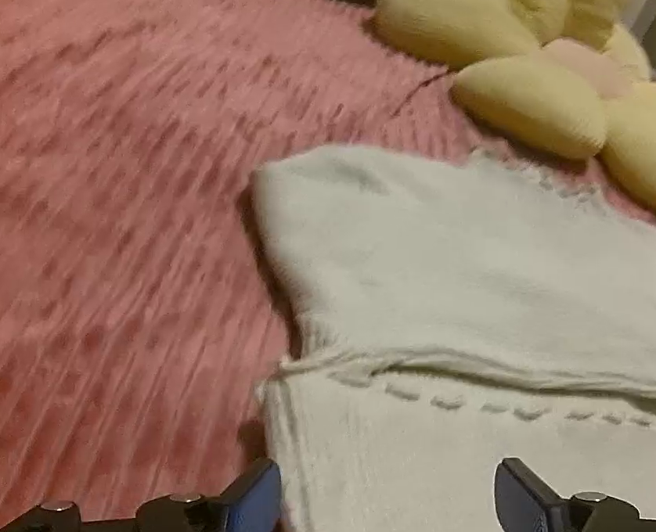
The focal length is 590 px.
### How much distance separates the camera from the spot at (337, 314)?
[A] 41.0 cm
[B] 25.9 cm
[B]

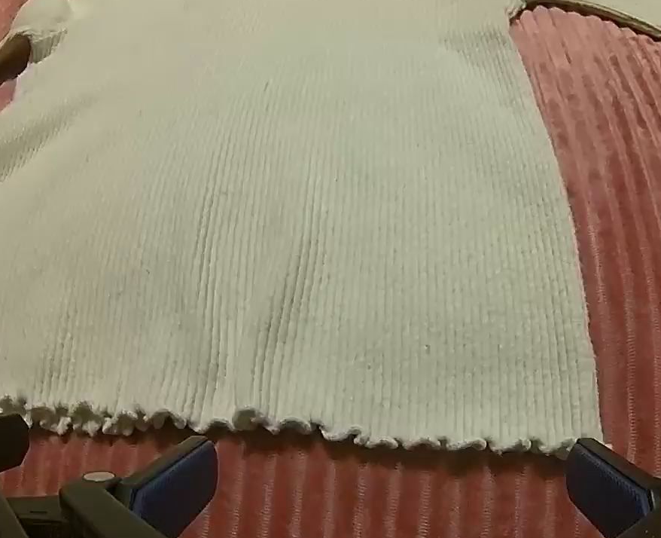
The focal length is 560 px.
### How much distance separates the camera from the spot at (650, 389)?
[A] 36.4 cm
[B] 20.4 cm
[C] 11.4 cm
[B]

